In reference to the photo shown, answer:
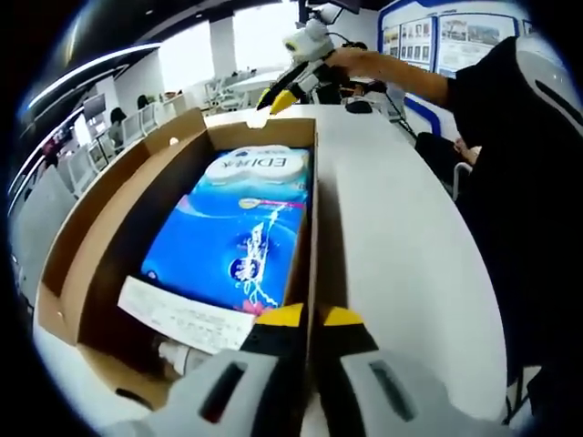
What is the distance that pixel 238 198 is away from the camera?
0.163 metres

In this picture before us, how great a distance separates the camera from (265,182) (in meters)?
0.180

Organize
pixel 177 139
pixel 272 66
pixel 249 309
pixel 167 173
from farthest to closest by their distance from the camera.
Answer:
pixel 272 66 > pixel 177 139 > pixel 167 173 > pixel 249 309

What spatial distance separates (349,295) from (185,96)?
474.3 centimetres

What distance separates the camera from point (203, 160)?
22.8cm

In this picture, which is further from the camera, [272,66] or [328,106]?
[272,66]

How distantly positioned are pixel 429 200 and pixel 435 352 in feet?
0.698

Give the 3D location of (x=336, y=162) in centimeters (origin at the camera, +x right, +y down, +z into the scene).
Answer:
(5.6, -10.2, 31.2)

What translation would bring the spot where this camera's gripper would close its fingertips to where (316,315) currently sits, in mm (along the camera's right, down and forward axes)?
(9, -2, -31)

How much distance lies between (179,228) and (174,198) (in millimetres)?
58

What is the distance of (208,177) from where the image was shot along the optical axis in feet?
0.605

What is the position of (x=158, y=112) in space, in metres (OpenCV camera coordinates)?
(-2.638, -1.996, 2.291)

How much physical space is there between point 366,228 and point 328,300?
3.85 inches

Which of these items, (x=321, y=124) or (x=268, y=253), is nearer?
(x=268, y=253)

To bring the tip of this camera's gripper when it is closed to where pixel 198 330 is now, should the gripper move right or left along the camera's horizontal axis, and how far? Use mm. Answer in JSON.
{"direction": "left", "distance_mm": 55}

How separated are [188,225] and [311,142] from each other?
0.188m

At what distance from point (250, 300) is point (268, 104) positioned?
329mm

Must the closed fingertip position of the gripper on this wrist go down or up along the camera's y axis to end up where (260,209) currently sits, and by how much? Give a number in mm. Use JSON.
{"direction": "up", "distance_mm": 61}

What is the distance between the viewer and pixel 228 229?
137 millimetres

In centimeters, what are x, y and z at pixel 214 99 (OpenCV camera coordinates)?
(-171.7, -236.8, 286.2)

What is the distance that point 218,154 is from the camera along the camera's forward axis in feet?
0.810

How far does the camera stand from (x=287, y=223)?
14.3 centimetres

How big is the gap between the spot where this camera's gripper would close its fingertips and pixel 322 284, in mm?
51

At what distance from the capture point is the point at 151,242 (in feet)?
0.449

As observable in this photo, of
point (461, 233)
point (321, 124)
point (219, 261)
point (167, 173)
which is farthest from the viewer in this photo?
point (321, 124)

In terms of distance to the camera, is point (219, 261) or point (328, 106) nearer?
point (219, 261)

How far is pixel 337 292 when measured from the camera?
165mm
